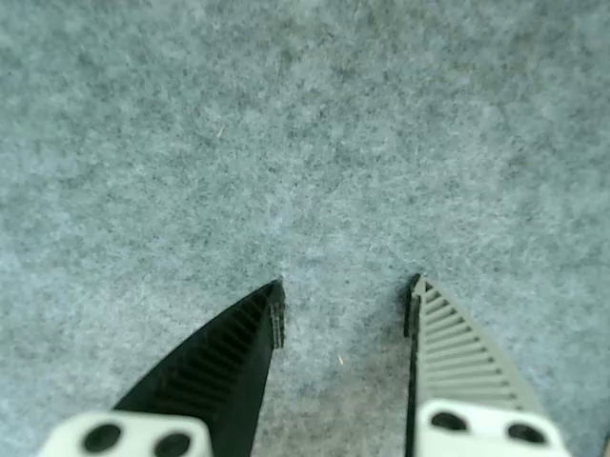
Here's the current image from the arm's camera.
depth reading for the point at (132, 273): 15.3 centimeters.
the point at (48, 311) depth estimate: 15.6 centimeters.
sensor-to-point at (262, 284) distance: 15.2 centimeters.
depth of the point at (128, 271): 15.2 centimeters.
